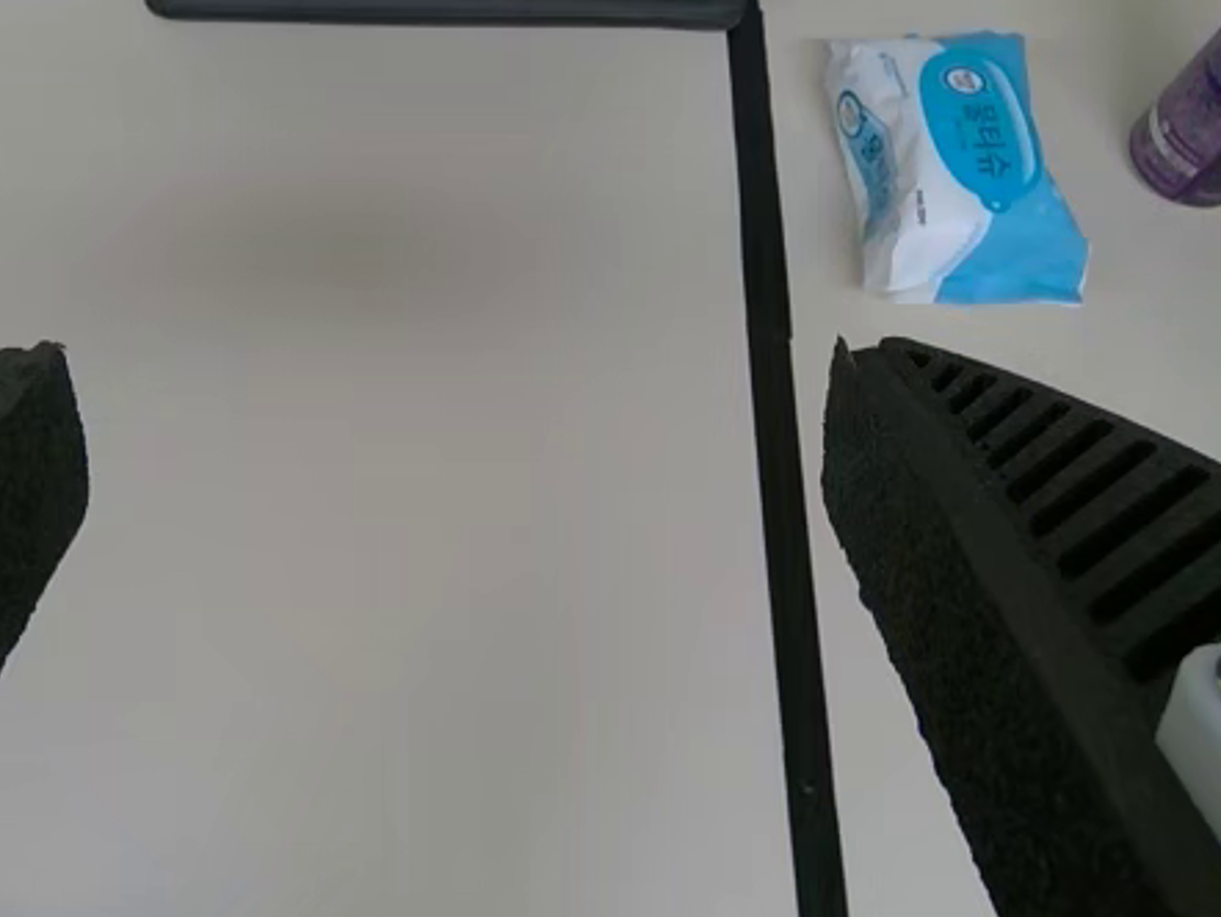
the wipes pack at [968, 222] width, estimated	7.8 centimeters.
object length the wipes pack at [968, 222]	11.8 centimeters.
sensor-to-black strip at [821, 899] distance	38.1 centimeters.
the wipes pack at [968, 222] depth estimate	43.7 centimeters.
